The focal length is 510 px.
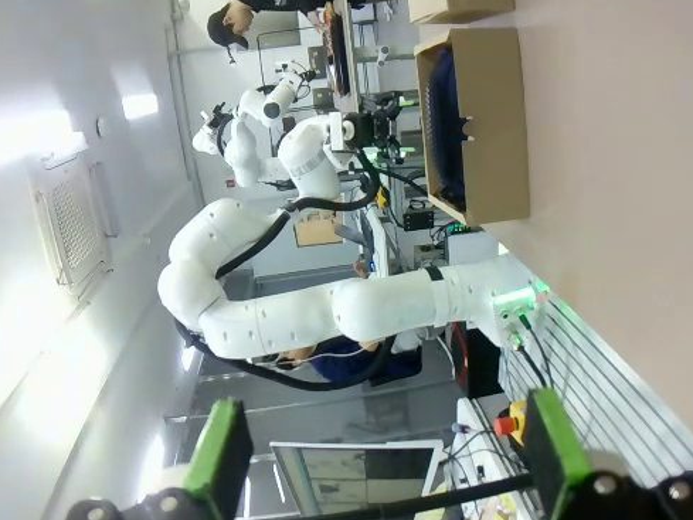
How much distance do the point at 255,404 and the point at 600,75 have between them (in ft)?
13.634

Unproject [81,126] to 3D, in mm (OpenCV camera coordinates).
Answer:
(-1695, -854, 2891)

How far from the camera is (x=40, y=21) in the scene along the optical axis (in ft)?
7.641

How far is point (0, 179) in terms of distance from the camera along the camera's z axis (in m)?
1.979

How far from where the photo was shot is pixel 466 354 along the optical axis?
227.5 centimetres

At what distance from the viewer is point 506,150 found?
0.592 m

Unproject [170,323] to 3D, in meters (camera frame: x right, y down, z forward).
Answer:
(-1.527, 0.549, 4.229)

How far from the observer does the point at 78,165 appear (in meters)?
2.831

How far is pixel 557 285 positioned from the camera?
566 millimetres

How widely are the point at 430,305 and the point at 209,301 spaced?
1.420 feet

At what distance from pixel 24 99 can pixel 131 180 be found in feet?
5.022

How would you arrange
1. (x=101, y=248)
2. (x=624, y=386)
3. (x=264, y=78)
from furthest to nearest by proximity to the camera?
(x=264, y=78), (x=101, y=248), (x=624, y=386)

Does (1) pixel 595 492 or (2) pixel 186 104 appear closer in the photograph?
(1) pixel 595 492

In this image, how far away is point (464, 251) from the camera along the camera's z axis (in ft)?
8.279

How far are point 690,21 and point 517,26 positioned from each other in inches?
11.73

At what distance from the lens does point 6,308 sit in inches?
76.09

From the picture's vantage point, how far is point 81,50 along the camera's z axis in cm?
291.1

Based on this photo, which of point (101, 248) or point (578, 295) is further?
point (101, 248)

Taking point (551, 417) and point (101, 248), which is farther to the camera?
point (101, 248)

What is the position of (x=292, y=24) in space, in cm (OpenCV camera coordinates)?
(-62.1, -267.3, 536.4)

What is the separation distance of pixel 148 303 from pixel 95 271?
874 mm

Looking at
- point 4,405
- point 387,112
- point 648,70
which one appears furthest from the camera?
point 4,405

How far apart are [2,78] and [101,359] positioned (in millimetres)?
1704
